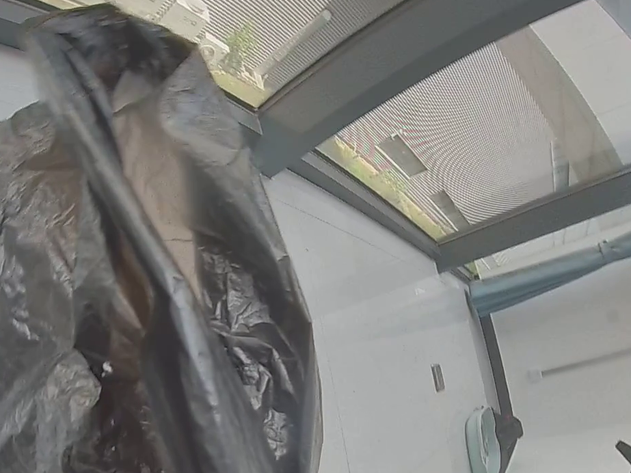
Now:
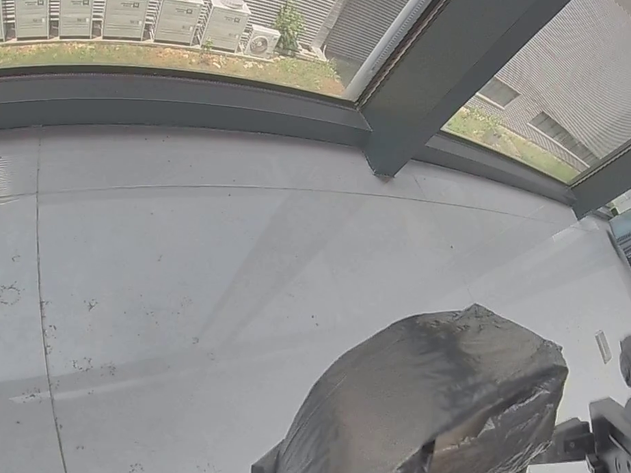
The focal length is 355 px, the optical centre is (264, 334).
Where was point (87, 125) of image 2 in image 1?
[18, 50]
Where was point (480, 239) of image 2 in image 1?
[339, 255]
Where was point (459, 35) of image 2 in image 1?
[356, 71]
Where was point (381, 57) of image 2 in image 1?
[289, 75]
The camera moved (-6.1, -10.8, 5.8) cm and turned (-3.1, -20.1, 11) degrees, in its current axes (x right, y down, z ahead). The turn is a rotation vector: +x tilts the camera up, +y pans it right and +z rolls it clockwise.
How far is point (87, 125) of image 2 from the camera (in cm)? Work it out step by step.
Match in image 1: (18, 50)
Lens distortion: too large to triangulate
Depth by eye ≈ 48.9 cm
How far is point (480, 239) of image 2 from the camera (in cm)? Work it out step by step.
Match in image 1: (339, 255)
Lens distortion: too large to triangulate
Depth by eye ≈ 82.1 cm
